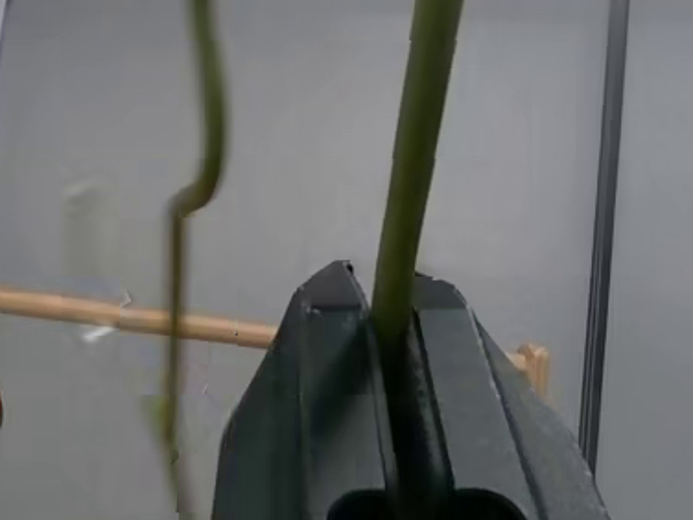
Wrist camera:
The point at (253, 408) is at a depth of 7.1 centimetres.
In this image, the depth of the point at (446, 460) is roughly 6.4 centimetres.
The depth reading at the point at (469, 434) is 6.6 centimetres.
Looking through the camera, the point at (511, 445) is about 6.7 centimetres away.
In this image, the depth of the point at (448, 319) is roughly 7.9 centimetres.
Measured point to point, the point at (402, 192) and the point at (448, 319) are 1.4 centimetres apart.
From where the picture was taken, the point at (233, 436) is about 7.0 centimetres away.
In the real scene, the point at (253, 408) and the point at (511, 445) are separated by 2.5 centimetres, point to point.
